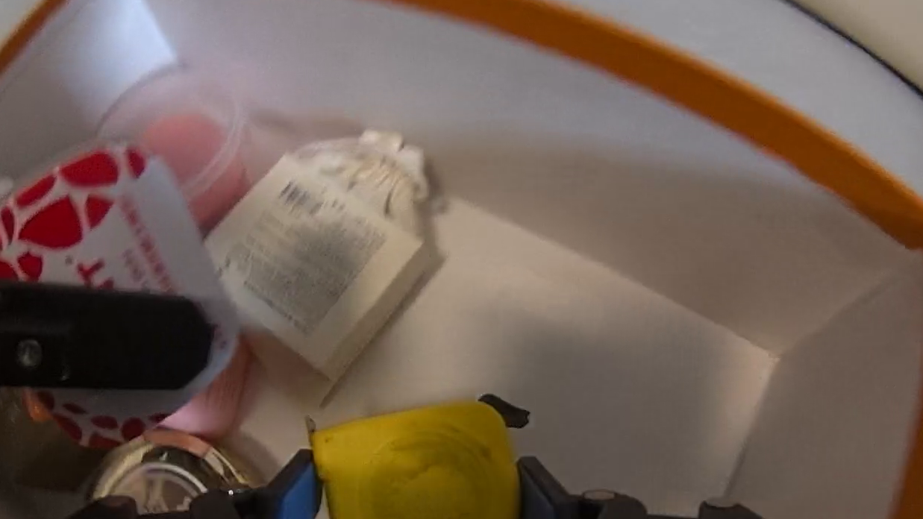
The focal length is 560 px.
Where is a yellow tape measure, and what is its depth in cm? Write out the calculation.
Location: (419, 495)
Edges: (329, 517), (519, 480)
Span in pixels = √((519 - 329)² + (517 - 480)²) = 194 px
Physical span ≈ 4.3 cm
Distance = focal length · physical span / span in pixels = 560 · 4.3 / 194 = 12.4 cm
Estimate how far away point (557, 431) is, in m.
0.186
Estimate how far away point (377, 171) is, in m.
0.190
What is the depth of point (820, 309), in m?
0.135
